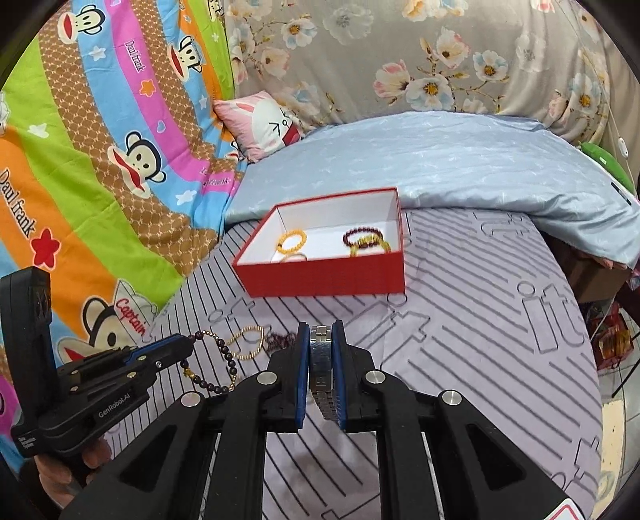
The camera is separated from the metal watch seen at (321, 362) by 11 cm.
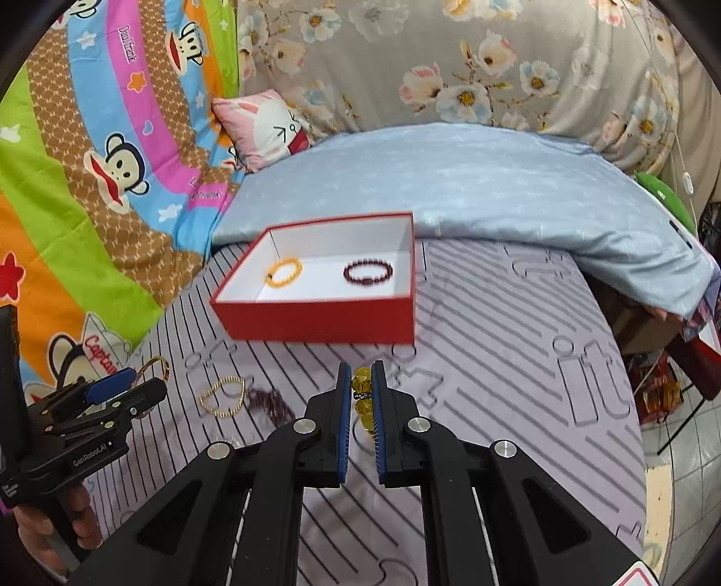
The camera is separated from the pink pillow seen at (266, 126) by 84 cm.
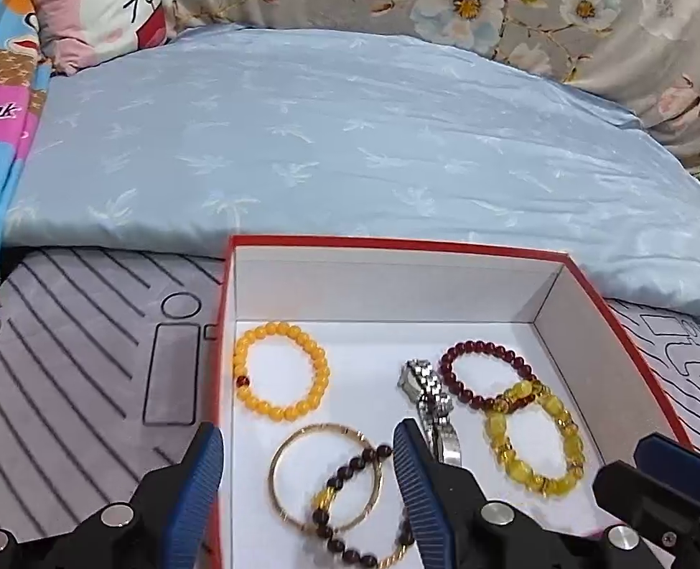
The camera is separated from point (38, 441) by 18 cm.
